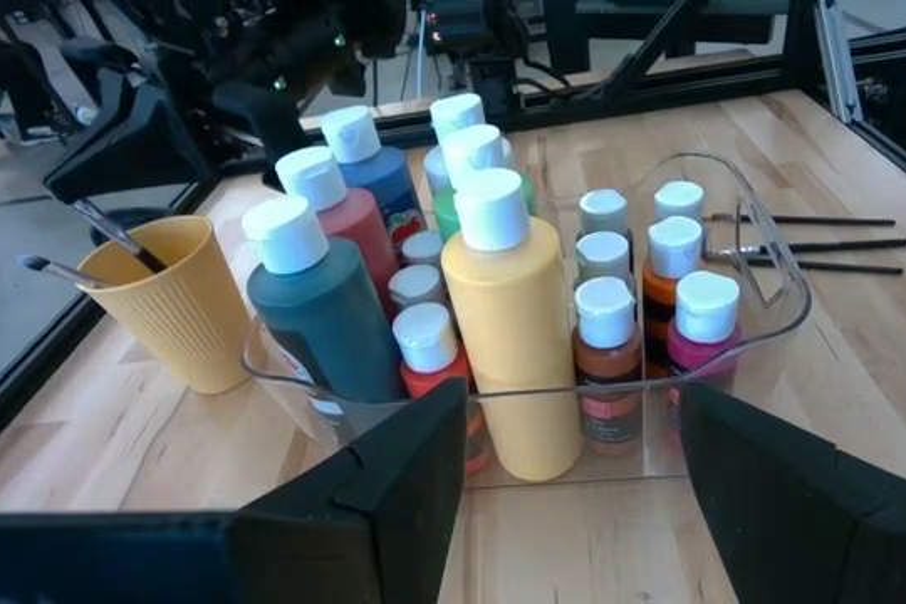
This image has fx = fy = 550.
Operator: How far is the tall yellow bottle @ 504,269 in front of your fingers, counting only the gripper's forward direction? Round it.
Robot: about 10 centimeters
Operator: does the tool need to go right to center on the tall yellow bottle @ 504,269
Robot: no
